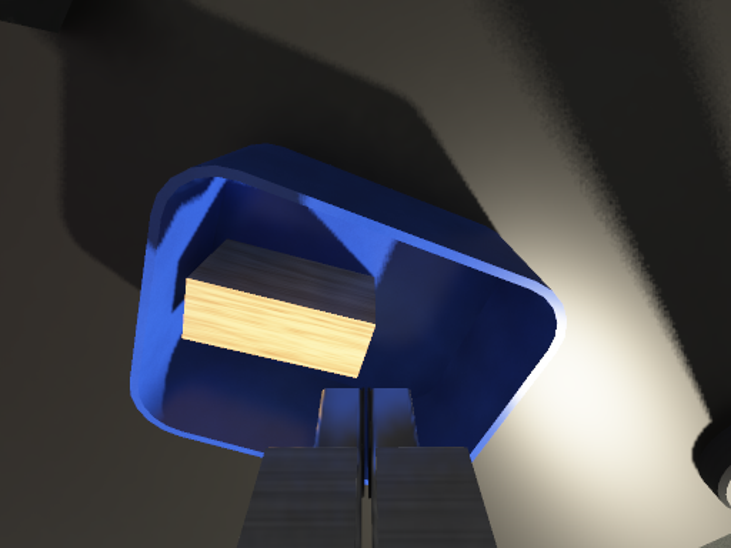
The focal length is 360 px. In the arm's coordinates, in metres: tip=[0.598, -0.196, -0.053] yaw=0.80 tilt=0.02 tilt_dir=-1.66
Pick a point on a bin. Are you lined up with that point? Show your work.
Bin: pixel (421, 307)
Where the gripper would land: (367, 330)
Offset right in the picture ≈ 0.031 m
Offset up in the picture ≈ -0.017 m, ignoring height (the point only appears above the landing spot because of the viewpoint)
Picture right, in the arm's axes = (cos(yaw), sin(yaw)) = (cos(0.80), sin(0.80)) = (0.697, 0.717)
Picture up, in the arm's axes = (-sin(yaw), cos(yaw)) = (-0.717, 0.697)
Move = offset right · picture right + offset up · picture up = 0.031 · (0.697, 0.717) + (-0.017) · (-0.717, 0.697) = (0.034, 0.010) m
Goal = tip + move = (0.598, -0.196) + (0.034, 0.010) = (0.632, -0.186) m
Distance to move = √(0.034² + 0.010²) = 0.035 m
Lined up (within 0.02 m)? 0.035 ≥ 0.02, so no
